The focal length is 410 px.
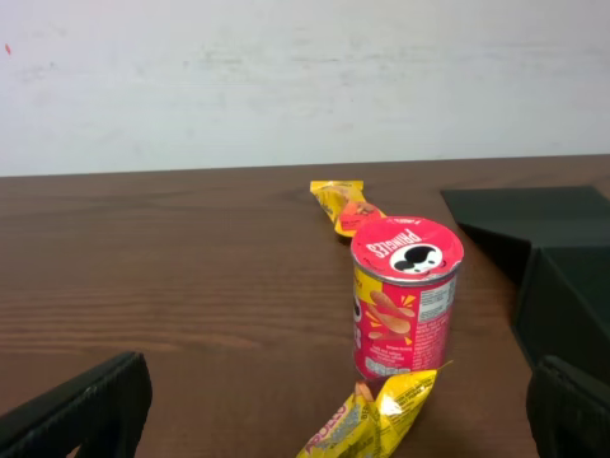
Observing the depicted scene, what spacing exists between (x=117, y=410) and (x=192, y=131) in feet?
1.901

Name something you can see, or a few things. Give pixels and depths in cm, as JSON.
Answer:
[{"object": "red can", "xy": [404, 299], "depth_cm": 23.0}, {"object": "yellow packet", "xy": [371, 417], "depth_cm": 22.9}]

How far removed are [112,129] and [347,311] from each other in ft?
1.550

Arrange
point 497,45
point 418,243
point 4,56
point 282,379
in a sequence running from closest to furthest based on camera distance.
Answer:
point 418,243, point 282,379, point 497,45, point 4,56

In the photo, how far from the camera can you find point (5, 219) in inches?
20.86

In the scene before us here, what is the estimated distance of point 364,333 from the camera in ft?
0.856

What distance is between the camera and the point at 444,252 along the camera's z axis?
0.797ft

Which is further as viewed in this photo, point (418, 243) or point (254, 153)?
point (254, 153)

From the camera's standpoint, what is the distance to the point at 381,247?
252 mm

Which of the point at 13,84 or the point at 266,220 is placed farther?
the point at 13,84

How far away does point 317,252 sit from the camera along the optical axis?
42.9cm

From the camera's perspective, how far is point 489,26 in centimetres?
52.6

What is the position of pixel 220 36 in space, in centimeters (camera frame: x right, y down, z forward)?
(-11.1, -25.5, 55.4)

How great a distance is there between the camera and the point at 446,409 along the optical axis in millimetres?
266

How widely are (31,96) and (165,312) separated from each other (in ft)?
1.449

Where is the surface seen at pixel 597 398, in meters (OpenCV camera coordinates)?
(0.051, 0.030, 0.068)

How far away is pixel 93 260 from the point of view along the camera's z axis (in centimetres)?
44.2

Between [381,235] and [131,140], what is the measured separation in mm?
499
